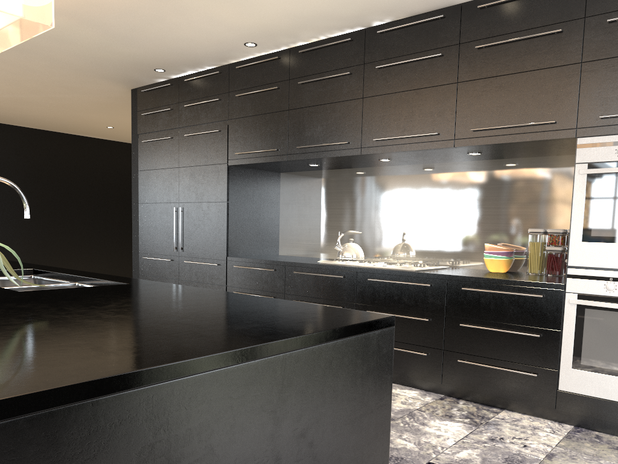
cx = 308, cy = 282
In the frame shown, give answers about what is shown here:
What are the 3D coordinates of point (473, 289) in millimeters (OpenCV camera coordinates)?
(1035, 41, 3354)

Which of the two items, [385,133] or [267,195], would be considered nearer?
[385,133]

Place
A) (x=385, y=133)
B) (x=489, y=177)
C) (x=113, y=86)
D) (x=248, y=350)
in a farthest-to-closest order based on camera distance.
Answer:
(x=113, y=86), (x=489, y=177), (x=385, y=133), (x=248, y=350)

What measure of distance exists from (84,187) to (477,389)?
7.70m

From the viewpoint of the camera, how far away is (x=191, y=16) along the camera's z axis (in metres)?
3.66

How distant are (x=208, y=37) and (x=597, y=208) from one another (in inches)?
118

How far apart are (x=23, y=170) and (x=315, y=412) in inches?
332

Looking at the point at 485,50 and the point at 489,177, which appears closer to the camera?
the point at 485,50

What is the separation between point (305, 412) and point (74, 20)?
12.2 ft

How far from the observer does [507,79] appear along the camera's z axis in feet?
10.4

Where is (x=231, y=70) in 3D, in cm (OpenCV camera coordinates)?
(-68, -185, 466)

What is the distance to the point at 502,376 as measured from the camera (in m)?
3.29

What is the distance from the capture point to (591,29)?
2866 mm

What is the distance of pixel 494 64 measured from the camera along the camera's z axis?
10.5 feet

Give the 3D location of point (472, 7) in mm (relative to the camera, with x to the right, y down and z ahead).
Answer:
(1002, -1690, 3271)

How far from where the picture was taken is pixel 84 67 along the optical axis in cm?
496

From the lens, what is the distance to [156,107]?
17.7 feet

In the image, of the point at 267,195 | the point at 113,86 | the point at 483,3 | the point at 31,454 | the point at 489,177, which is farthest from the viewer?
the point at 113,86

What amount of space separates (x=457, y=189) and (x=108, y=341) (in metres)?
3.51

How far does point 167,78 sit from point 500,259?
3633 millimetres

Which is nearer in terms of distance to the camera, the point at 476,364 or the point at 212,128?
the point at 476,364

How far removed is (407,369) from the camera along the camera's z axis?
372cm

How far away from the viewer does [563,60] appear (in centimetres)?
296
